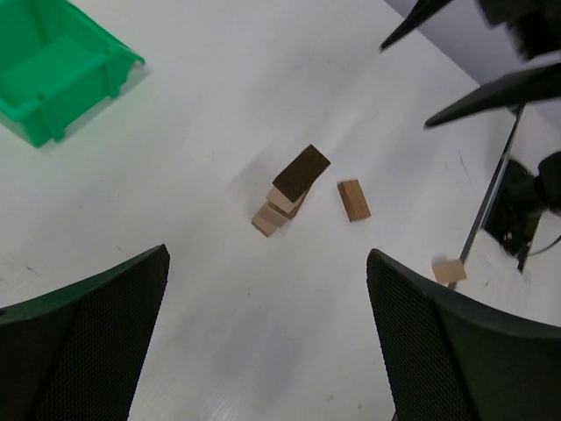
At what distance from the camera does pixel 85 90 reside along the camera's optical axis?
0.39m

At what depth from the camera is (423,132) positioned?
621 millimetres

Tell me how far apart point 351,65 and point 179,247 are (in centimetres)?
45.1

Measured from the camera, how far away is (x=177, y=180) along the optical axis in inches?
17.16

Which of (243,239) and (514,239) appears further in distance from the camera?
(514,239)

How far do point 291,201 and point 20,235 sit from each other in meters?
0.29

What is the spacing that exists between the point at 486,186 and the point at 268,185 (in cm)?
42.8

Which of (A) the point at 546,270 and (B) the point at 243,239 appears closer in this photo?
(B) the point at 243,239

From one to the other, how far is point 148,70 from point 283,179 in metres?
0.29

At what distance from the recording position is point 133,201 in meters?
0.41

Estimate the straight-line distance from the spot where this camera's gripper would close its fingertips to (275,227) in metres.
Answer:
0.27

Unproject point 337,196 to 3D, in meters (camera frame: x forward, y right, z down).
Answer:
(0.508, 0.086, -0.023)

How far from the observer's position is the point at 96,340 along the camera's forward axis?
92 millimetres

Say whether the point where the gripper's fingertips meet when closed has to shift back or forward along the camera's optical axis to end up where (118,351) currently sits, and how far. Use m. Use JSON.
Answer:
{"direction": "back", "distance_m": 0.045}

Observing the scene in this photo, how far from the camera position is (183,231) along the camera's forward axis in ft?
1.37

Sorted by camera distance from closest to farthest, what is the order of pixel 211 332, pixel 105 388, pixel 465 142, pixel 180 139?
pixel 105 388, pixel 211 332, pixel 180 139, pixel 465 142

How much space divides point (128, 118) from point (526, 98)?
0.42 meters

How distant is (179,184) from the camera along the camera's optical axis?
435 mm

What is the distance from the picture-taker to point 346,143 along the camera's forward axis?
21.72 inches

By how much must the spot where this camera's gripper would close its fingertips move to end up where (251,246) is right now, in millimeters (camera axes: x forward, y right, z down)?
(289, -30, 25)

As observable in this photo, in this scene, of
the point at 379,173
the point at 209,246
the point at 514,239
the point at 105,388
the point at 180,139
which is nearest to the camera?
the point at 105,388

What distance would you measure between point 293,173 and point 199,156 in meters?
0.17

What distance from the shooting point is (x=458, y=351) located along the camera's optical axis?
0.07m

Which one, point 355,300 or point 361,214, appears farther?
point 361,214

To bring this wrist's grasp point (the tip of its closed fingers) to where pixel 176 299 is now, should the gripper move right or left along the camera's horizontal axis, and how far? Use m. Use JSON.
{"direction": "left", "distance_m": 0.110}

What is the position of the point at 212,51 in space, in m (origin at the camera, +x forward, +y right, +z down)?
(0.527, -0.103, -0.249)

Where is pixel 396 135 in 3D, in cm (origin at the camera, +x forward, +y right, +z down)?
(59.6, 20.4, -13.4)
